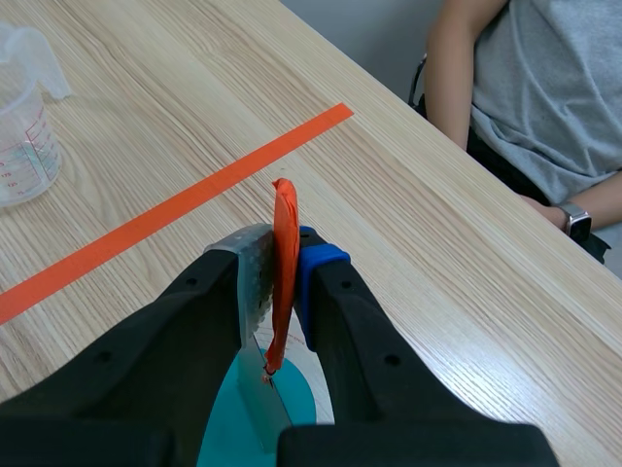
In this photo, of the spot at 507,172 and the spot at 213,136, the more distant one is the spot at 507,172.
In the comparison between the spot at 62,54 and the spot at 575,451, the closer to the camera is the spot at 575,451.
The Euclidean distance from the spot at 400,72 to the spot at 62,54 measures 76.5 cm.
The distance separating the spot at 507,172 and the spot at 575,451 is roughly 41.6 cm.
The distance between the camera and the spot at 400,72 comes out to 94.0 cm.
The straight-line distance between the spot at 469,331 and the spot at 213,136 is 28.0 cm.
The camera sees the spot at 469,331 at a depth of 30.3 cm.
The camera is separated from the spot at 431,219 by 35.1 cm.
